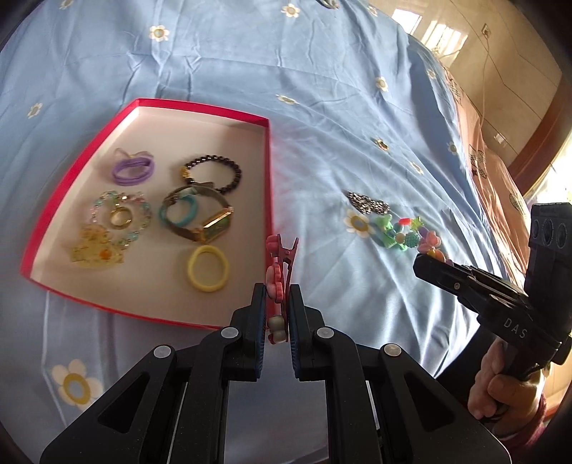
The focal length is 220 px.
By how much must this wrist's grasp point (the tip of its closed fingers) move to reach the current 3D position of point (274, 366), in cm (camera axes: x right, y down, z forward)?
(-0.1, 6.0, 0.9)

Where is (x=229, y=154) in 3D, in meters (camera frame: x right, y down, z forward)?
(-0.058, -0.101, 0.260)

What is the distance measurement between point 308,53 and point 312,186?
0.412m

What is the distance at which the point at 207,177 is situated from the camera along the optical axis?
227mm

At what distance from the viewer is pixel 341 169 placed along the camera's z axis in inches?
12.27

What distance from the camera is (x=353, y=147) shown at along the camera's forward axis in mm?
338

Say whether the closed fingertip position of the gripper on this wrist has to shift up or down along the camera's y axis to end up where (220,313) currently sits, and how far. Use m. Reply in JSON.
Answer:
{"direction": "down", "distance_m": 0.024}

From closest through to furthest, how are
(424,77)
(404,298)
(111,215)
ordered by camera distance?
(111,215), (404,298), (424,77)

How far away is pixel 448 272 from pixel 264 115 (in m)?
0.327

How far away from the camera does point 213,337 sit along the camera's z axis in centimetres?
7.5

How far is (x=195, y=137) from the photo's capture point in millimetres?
259

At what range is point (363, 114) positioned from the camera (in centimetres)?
47.0

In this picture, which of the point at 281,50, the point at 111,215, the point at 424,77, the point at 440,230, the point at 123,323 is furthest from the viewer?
the point at 424,77

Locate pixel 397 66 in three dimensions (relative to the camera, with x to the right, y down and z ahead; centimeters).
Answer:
(39.4, -54.8, 47.6)

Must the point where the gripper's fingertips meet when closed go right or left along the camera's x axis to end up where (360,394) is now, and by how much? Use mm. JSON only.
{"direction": "right", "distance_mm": 25}

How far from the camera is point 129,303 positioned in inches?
5.22

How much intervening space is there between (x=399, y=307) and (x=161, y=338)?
0.702 feet

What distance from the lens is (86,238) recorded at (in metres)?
0.122

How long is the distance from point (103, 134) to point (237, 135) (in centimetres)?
18.6

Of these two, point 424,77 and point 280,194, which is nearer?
point 280,194

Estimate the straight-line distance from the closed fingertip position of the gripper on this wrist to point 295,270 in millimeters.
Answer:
62

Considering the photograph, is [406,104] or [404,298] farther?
[406,104]

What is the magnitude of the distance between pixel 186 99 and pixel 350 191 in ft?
1.007

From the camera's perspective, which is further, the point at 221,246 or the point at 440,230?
the point at 440,230

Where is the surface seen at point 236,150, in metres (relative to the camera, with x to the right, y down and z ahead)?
(-0.051, -0.108, 0.267)

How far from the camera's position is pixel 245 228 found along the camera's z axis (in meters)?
0.204

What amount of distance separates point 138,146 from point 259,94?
268mm
